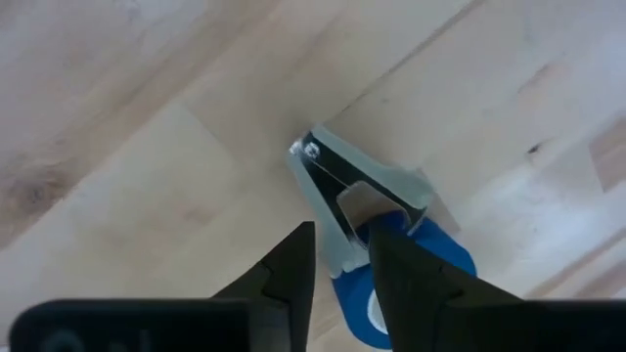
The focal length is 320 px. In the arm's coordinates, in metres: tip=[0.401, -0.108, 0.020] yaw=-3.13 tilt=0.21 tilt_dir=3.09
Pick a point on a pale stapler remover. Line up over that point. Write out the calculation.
Pale stapler remover: at (353, 201)
Where the gripper would land: (334, 217)
Error right in the picture: about 0.013 m
Error up in the picture: about -0.001 m
Picture right, in the arm's axes = (cos(yaw), sin(yaw)) = (cos(-3.13), sin(-3.13)) = (-1.000, -0.012)
Picture up, in the arm's axes = (-sin(yaw), cos(yaw)) = (0.012, -1.000)
Move = error right * picture right + error up * picture up = 0.013 * (-1.000, -0.012) + (-0.001) * (0.012, -1.000) = (-0.013, 0.001) m
Goal = tip + move = (0.401, -0.108) + (-0.013, 0.001) = (0.388, -0.107) m
Length of the move = sqrt((-0.013)^2 + 0.001^2) = 0.013 m
Lined up before the move (within 0.02 m)? 0.013 < 0.02, so yes
